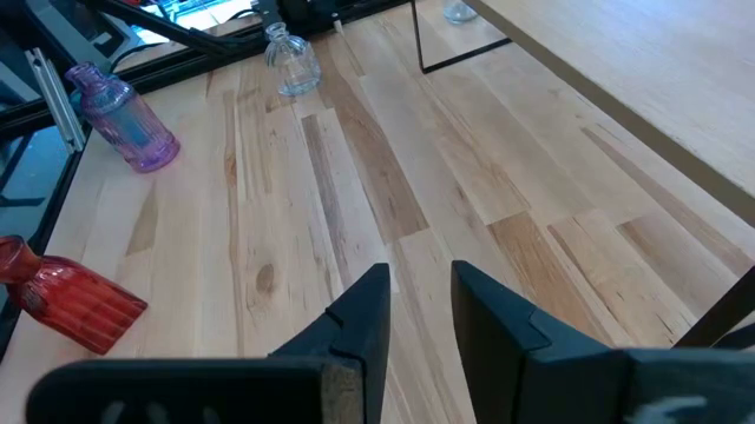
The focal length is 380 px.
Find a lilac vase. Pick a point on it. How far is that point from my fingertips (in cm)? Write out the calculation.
Where the fingertips would meet: at (420, 277), depth ~ 10.9 cm
Lilac vase: at (124, 118), depth ~ 43.7 cm
Forward = object depth - fingertip depth = 43.7 - 10.9 = 32.8 cm
Right of the fingertips ~ -31.0 cm
Down from the fingertips ~ -12.7 cm
Straight-line distance = sqrt(forward**2 + right**2 + down**2) = sqrt(32.8**2 + (-31.0)**2 + (-12.7)**2) = 46.9 cm
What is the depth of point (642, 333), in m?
0.252
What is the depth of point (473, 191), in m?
0.358
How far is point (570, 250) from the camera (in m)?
0.301
